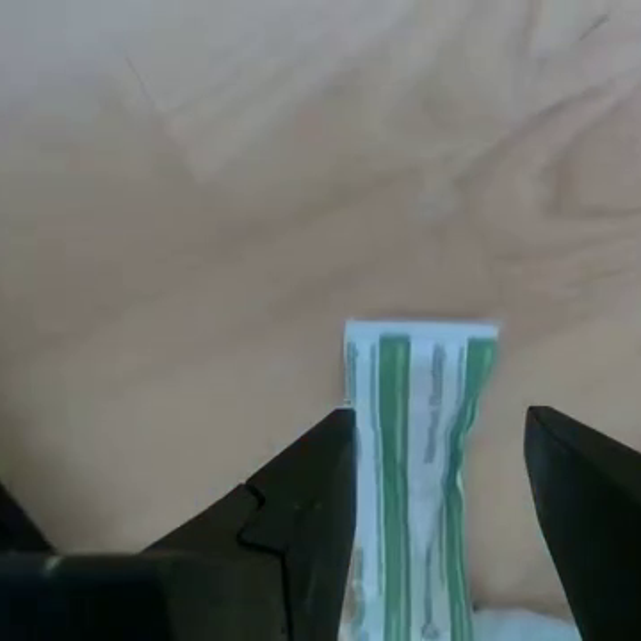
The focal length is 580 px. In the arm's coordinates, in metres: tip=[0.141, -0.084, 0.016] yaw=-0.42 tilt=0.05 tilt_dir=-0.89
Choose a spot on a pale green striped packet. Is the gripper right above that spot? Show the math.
Pale green striped packet: at (419, 428)
Where the gripper would land: (422, 368)
Gap right in the picture ≈ -0.001 m
Gap up in the picture ≈ -0.016 m
Picture right, in the arm's axes = (cos(yaw), sin(yaw)) = (cos(-0.42), sin(-0.42)) = (0.913, -0.408)
Picture up, in the arm's axes = (-sin(yaw), cos(yaw)) = (0.408, 0.913)
Move = gap right × picture right + gap up × picture up = -0.001 × (0.913, -0.408) + (-0.016) × (0.408, 0.913) = (-0.007, -0.014) m
Target = tip + move = (0.141, -0.084) + (-0.007, -0.014) = (0.134, -0.098) m
Length of the move = √((-0.007)² + (-0.014)²) = 0.016 m
Lined up (within 0.02 m)? 0.016 < 0.02, so yes
